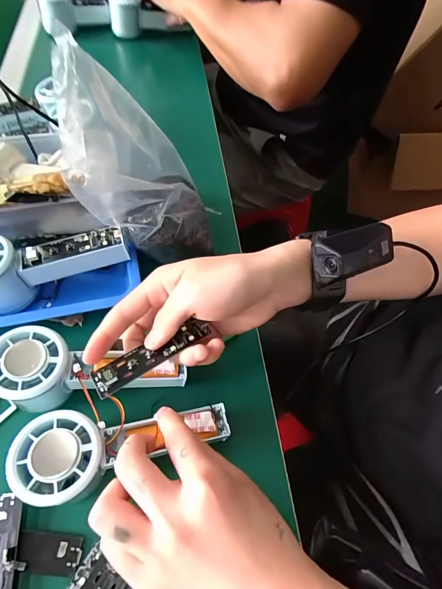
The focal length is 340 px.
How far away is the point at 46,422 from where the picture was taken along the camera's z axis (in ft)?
0.78

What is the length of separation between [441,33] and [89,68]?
108.9cm

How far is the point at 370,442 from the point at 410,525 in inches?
2.76

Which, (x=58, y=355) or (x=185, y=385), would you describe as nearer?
(x=58, y=355)

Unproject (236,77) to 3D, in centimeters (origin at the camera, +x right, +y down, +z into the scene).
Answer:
(2.3, -31.5, 49.3)

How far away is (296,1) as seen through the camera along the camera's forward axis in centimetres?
38.1

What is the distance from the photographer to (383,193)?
132.5cm

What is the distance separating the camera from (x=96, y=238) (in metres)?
0.32

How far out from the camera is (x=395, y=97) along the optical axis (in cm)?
101.4

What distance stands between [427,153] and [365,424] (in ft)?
3.51

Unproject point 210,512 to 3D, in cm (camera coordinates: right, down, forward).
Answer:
(-0.6, 11.4, 17.8)

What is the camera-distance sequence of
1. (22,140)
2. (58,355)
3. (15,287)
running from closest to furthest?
(58,355) → (15,287) → (22,140)

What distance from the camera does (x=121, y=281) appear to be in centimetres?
36.5

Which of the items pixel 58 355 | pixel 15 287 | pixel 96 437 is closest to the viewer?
pixel 96 437

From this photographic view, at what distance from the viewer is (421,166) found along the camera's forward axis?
1092 millimetres

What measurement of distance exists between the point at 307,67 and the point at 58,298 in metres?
0.40

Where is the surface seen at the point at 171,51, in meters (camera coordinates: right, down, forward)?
(-0.095, -0.467, 0.654)

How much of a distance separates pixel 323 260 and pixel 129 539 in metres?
0.20

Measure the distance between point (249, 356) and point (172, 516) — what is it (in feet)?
0.53

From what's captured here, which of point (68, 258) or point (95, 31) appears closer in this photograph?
point (68, 258)

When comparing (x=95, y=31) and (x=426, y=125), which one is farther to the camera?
(x=426, y=125)

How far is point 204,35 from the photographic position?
52.2 cm

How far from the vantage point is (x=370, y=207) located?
1.38 metres
